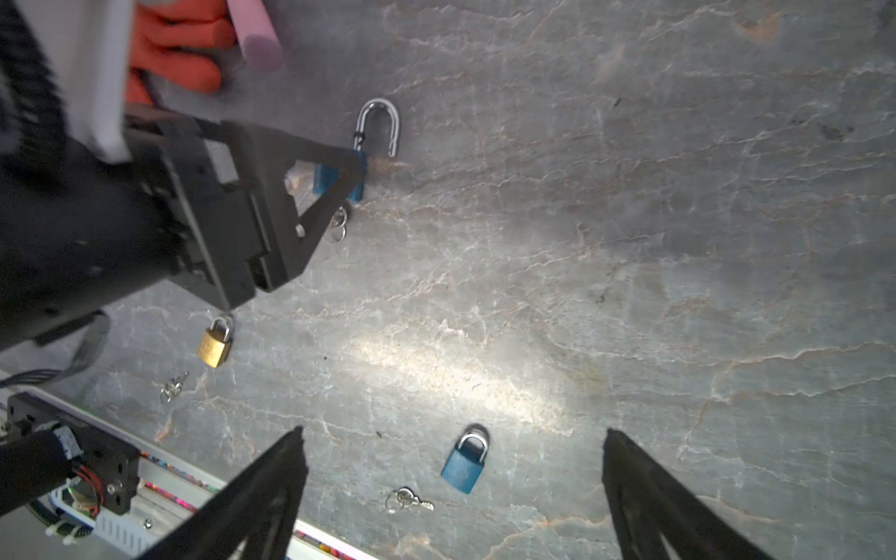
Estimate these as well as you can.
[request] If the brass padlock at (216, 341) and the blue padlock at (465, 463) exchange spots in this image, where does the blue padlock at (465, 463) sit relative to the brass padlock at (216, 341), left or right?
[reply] Left.
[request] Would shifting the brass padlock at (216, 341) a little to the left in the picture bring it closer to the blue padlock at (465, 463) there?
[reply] No.
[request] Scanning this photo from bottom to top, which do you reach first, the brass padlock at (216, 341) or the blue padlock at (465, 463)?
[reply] The blue padlock.
